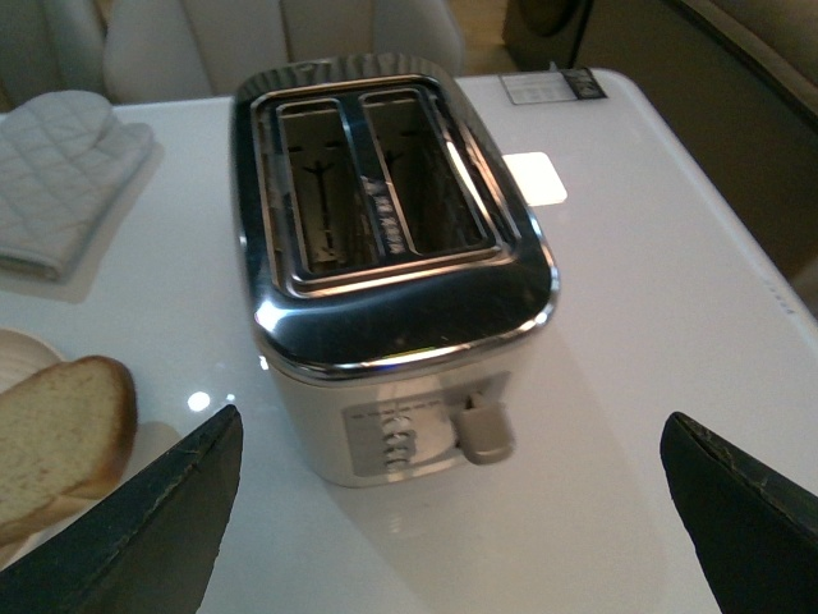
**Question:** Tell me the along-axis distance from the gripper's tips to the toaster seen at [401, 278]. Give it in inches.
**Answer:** Approximately 5.4 inches.

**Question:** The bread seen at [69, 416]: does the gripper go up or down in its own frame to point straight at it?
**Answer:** Down.

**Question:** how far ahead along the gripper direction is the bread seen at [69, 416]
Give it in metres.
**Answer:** Approximately 0.174 metres.

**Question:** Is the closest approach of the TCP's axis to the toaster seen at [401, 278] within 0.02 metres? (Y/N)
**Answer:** N.

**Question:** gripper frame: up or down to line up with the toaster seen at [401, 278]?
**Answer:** Down.

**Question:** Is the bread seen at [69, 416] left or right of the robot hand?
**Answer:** Left.

